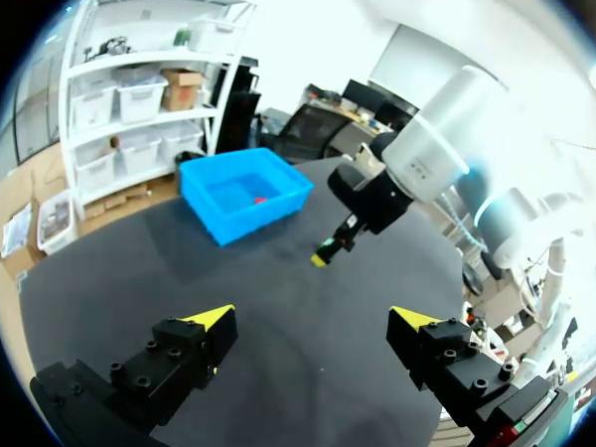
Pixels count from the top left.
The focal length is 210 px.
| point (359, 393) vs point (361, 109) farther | point (361, 109) |
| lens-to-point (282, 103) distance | 2.23 metres |
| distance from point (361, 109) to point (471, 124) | 3.16 metres |
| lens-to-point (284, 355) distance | 0.24 metres |
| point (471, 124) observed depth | 0.15 metres |
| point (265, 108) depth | 2.12 metres |
